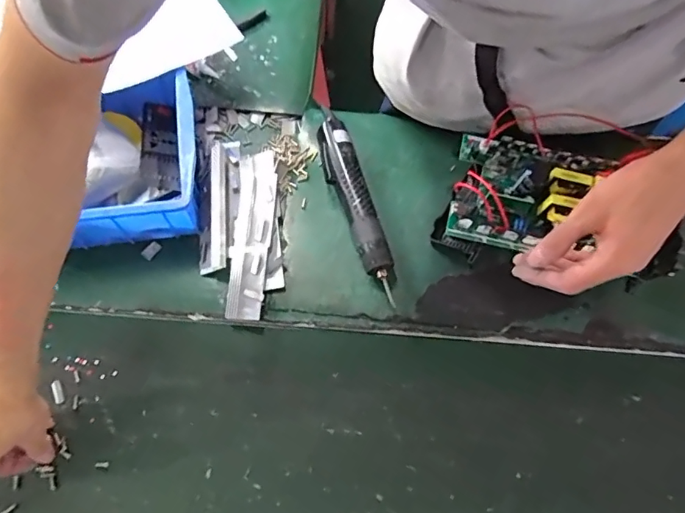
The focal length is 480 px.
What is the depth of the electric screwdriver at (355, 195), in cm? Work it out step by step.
Edge pixels: (321, 106), (392, 308)
True size parallel to the image plane ≈ 25.7 cm
Size in the image = √((392 - 321)² + (308 - 106)²) = 214 px
Depth = focal length · true size / size in the image = 480 · 25.7 / 214 = 57.6 cm
